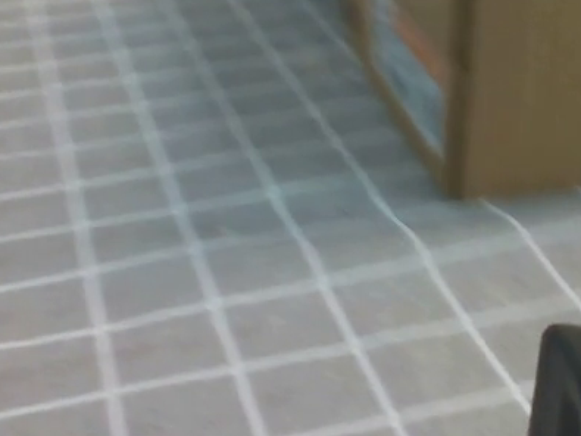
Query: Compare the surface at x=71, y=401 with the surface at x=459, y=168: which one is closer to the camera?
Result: the surface at x=71, y=401
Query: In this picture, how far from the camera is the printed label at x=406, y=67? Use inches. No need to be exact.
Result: 18 inches
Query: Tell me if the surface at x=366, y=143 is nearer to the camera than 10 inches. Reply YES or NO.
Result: NO
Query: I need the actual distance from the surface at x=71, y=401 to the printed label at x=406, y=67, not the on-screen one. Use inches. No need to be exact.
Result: 10 inches
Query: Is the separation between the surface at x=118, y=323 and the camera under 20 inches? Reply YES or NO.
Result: YES
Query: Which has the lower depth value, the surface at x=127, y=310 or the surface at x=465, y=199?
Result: the surface at x=127, y=310
